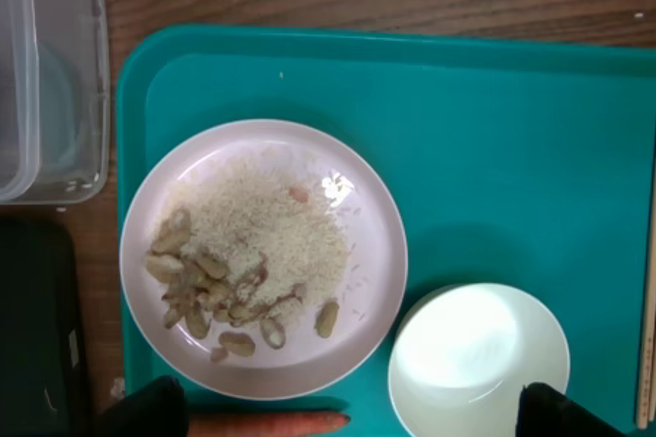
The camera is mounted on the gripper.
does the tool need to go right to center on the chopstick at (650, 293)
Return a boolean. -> true
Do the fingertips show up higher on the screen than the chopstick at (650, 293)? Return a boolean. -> False.
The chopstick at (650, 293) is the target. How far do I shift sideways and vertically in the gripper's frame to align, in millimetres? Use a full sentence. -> Aligning the claw with the chopstick at (650, 293) in the gripper's own frame takes 222 millimeters right and 121 millimeters down.
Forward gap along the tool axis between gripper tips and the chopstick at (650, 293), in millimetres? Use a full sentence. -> Only counting the approach direction, the chopstick at (650, 293) is forward of the fingertip plane by 224 millimeters.
